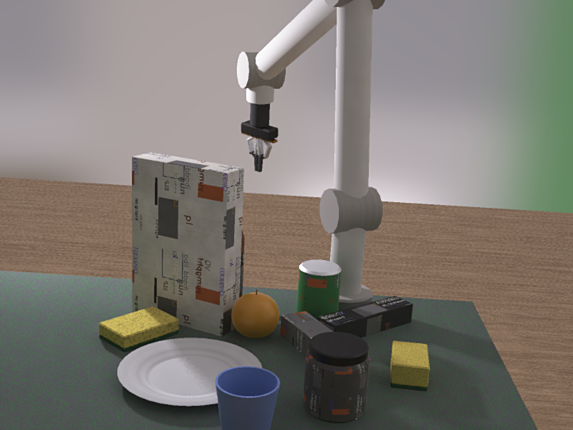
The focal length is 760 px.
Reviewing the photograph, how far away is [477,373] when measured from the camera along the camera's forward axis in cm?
121.0

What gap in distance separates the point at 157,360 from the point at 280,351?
0.203 metres

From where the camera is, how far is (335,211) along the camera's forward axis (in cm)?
135.0

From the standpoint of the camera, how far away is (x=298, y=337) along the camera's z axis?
124.8 cm

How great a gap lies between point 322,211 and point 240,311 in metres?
0.261

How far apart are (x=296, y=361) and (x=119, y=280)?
0.470 meters

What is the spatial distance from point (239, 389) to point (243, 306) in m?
0.266

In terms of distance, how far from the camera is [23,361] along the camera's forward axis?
116.5 cm

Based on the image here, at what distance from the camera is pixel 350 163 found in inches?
53.07

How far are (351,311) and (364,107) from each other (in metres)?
0.359

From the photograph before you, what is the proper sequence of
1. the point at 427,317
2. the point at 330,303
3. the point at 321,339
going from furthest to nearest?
the point at 427,317
the point at 330,303
the point at 321,339

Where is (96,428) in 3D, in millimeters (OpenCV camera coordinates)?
(-250, 281, 997)

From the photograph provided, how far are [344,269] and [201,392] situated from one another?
0.405 metres

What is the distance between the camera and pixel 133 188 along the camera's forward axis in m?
1.305

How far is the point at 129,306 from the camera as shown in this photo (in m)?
1.392

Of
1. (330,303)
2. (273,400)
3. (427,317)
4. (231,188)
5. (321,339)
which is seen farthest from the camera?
(427,317)

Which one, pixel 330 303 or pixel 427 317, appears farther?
pixel 427 317

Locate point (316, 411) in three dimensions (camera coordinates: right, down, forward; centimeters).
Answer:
(4.2, 26.9, 104.1)

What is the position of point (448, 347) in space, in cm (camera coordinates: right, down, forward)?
(27.7, 22.6, 129.7)

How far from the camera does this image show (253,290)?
1.500m

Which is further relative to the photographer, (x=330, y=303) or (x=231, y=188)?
(x=330, y=303)

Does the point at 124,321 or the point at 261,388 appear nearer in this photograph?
the point at 261,388

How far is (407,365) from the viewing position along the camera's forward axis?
1.136 m
